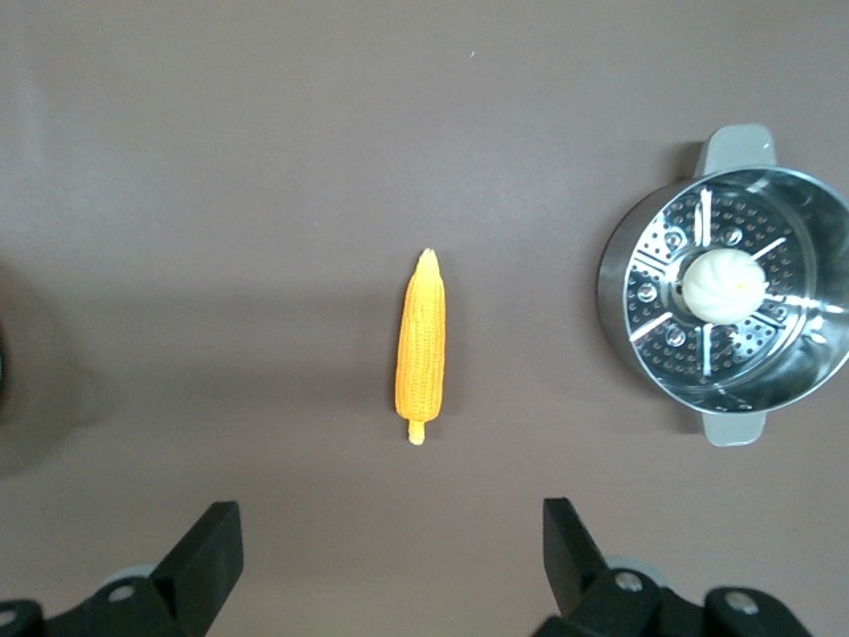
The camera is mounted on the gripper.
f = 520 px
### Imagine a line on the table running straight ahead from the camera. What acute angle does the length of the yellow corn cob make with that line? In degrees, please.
4 deg

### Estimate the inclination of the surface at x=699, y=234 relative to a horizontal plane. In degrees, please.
2 deg

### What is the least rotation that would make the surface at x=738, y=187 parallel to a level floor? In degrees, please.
75 deg

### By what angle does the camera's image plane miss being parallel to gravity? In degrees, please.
81 deg

